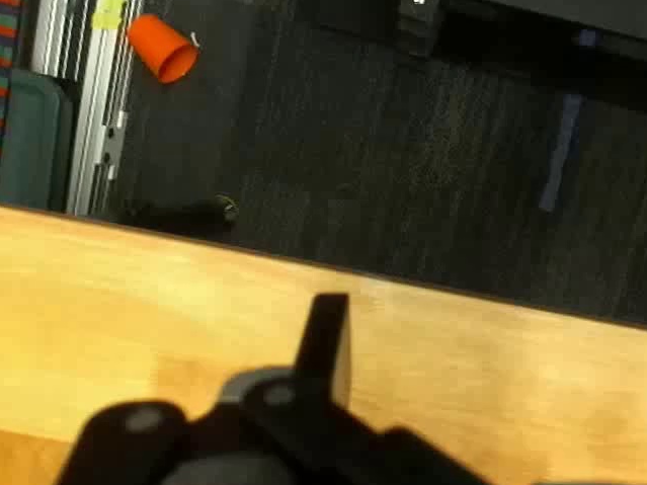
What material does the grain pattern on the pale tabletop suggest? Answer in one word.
Wood

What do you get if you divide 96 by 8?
It's 12

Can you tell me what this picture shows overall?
A black gripper is over a light wooden table edge, with a dark floor beyond it where an orange cup lies near some metal rails.

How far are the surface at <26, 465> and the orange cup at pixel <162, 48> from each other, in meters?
0.94

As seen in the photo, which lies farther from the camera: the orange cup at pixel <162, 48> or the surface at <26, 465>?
orange cup at pixel <162, 48>

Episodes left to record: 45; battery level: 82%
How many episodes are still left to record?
There are 45 episodes left to record.

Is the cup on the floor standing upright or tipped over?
It is tipped over on its side.

